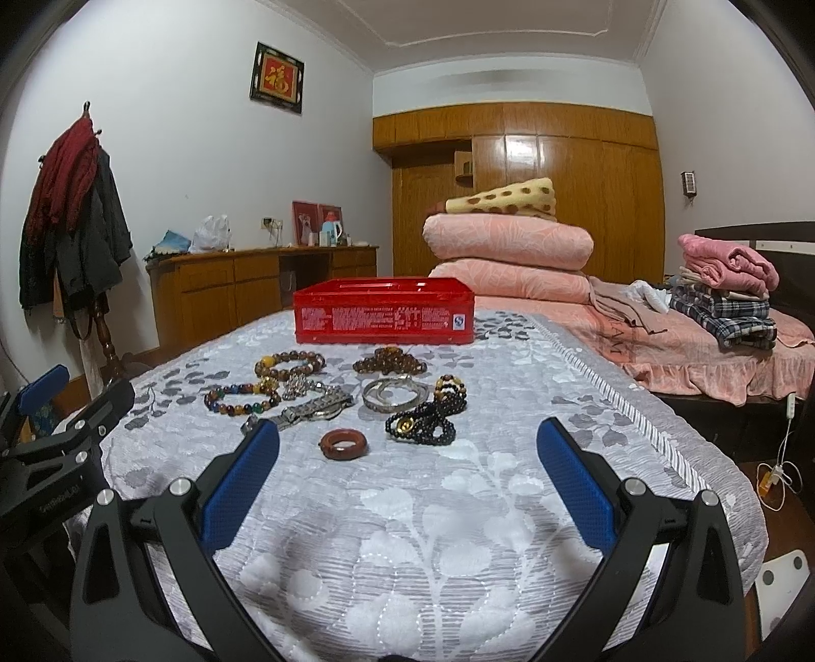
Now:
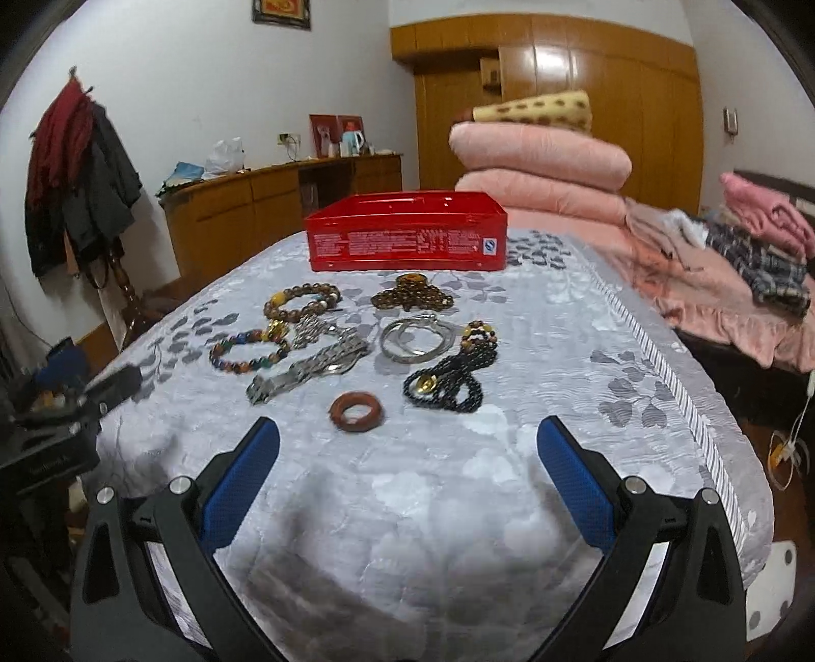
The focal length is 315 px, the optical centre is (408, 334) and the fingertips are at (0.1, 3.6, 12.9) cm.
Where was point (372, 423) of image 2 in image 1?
[358, 453]
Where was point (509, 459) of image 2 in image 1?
[483, 475]
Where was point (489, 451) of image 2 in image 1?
[465, 471]
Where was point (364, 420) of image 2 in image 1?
[351, 449]
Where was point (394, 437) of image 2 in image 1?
[377, 464]
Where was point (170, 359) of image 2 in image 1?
[164, 399]
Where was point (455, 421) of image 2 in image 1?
[432, 452]
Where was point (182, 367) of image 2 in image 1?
[176, 407]
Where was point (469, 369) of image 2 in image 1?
[443, 415]
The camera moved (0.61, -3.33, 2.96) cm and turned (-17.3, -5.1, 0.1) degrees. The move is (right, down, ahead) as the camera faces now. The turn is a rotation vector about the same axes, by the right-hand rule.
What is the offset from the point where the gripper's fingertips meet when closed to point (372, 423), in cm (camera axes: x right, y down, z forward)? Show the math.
Same point in image 1: (358, 453)
Lens distortion: small
Corrected for the turn = (358, 453) rotated by (17.3, 5.1, -0.1) degrees = (389, 352)
Disparity in y = 352 - 423 = -71 px
Pixels from centre = 352 - 334 = 18 px
Depth = (focal length * move down - pixels from centre * move ahead) / disparity = (315 * (-3.33) - 18 * 2.96) / (-71) = (-1048.95 - 53.28) / (-71) = -1102.23 / (-71) = 15.5 cm
Right of the camera ~ -1.9 cm
Down from the camera ~ 4.6 cm
From the fingertips = (right, down, depth) - fingertips = (-1.9, 4.6, 15.5) - (0.1, 3.6, 12.9) = (-2.0, 1.0, 2.6) cm
If I closed now, would that point be between the fingertips? no
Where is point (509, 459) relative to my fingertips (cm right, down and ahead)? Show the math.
Same point in image 1: (483, 475)
Lens distortion: small
Corrected for the turn = (483, 475) rotated by (17.3, 5.1, -0.1) degrees = (506, 373)
Disparity in y = 373 - 459 = -86 px
Pixels from centre = 373 - 334 = 39 px
Depth = (focal length * move down - pixels from centre * move ahead) / disparity = (315 * (-3.33) - 39 * 2.96) / (-86) = (-1048.95 - 115.44) / (-86) = -1164.39 / (-86) = 13.5 cm
Right of the camera ~ 4.8 cm
Down from the camera ~ 5.9 cm
From the fingertips = (right, down, depth) - fingertips = (4.8, 5.9, 13.5) - (0.1, 3.6, 12.9) = (4.7, 2.3, 0.6) cm
If I closed now, would that point be between the fingertips? no
